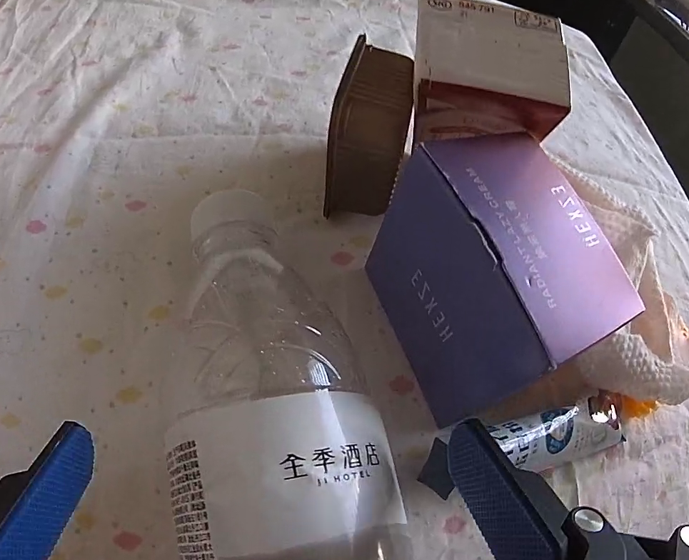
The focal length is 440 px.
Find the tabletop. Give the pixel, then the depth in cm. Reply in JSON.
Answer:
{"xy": [97, 136], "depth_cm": 20.2}

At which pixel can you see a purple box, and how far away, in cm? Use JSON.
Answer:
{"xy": [497, 273], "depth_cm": 11.6}

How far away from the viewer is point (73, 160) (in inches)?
7.47

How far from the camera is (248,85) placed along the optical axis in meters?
0.247

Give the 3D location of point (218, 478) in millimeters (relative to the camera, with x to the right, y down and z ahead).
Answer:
(-29, 47, 94)

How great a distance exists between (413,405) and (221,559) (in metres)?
0.103

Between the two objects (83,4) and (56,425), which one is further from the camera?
(83,4)

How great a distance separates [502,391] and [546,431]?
0.037m

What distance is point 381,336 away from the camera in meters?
0.182

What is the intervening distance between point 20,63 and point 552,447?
384mm

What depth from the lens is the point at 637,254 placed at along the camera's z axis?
0.562ft

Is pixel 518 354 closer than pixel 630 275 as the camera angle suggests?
Yes

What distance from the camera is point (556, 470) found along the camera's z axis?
0.169 m

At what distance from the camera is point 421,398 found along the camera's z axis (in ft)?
0.566

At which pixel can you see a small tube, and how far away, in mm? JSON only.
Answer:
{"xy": [554, 436], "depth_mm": 143}

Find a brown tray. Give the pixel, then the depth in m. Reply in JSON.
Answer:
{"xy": [365, 136], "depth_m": 0.159}

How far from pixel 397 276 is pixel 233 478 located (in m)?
0.101

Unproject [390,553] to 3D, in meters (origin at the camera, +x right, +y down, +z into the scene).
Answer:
(0.014, 0.066, 0.093)

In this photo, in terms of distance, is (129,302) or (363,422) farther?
(129,302)

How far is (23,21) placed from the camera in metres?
0.237

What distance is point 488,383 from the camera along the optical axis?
13.2cm

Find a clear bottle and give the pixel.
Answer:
(283,464)
